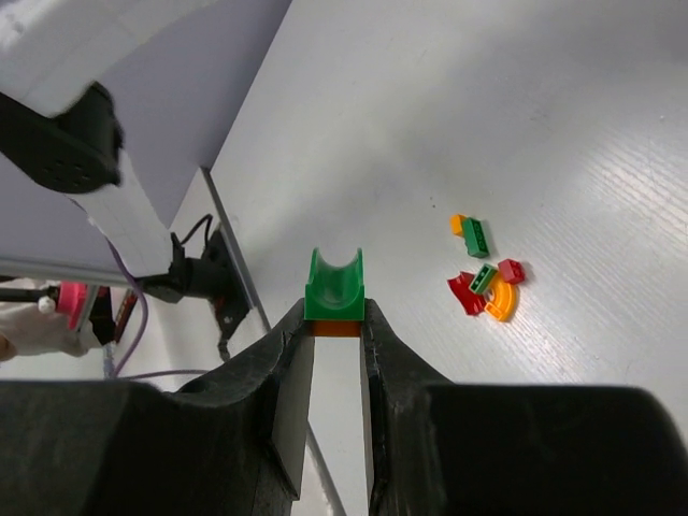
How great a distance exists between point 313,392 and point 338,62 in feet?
1.855

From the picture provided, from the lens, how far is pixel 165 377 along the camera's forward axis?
0.839 m

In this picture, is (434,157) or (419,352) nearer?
(419,352)

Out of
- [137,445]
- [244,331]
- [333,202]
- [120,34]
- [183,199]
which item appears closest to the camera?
[137,445]

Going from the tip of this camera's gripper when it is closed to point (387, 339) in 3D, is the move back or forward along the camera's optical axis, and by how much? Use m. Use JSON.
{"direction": "back", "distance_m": 0.046}

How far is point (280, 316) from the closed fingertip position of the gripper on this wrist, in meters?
0.428

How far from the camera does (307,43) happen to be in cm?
63.4

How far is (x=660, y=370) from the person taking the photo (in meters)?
0.249

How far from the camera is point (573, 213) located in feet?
0.993

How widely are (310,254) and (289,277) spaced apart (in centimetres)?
5.0

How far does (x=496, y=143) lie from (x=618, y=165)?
0.331ft

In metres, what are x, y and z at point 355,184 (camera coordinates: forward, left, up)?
(0.492, -0.003, 0.083)

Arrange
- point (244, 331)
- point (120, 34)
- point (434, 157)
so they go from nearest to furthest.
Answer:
point (120, 34) → point (434, 157) → point (244, 331)

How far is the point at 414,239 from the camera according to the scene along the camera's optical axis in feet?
1.348

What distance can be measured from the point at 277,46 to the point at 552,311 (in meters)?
0.625

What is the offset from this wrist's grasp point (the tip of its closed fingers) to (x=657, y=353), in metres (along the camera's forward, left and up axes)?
(0.102, -0.189, -0.040)

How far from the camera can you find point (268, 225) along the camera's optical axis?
0.630 metres

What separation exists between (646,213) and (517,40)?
19.0cm

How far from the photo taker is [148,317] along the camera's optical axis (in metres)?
0.972

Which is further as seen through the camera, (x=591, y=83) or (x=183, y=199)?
(x=183, y=199)

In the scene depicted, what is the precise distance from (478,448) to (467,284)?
1.064 ft

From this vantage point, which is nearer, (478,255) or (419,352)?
(478,255)

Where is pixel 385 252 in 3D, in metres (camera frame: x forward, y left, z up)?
(0.437, -0.034, 0.004)

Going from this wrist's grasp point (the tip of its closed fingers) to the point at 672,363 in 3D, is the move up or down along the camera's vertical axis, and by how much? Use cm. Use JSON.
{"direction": "down", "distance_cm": 4.5}

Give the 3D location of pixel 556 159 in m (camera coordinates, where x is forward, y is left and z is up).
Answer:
(0.318, -0.155, 0.073)

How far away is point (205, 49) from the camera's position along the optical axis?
2.396ft

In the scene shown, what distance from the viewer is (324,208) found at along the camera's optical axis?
0.531m
